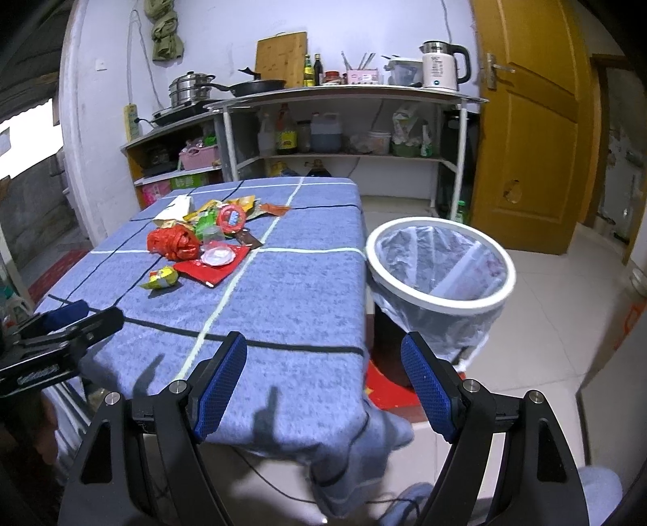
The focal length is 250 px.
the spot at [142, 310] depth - 24.1cm
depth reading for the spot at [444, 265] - 44.8cm
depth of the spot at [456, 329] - 28.5cm
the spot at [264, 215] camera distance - 44.0cm
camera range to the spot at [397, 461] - 42.3cm
